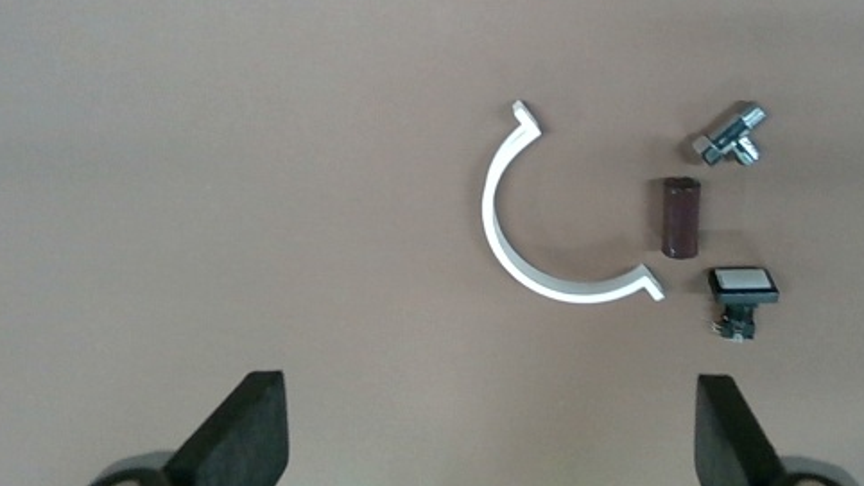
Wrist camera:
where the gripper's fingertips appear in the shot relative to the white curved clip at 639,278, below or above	below
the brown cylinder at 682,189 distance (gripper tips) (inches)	16
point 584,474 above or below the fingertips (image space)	below
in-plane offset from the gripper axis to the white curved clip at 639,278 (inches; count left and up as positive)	[-4, -3]
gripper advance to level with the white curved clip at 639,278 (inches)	16
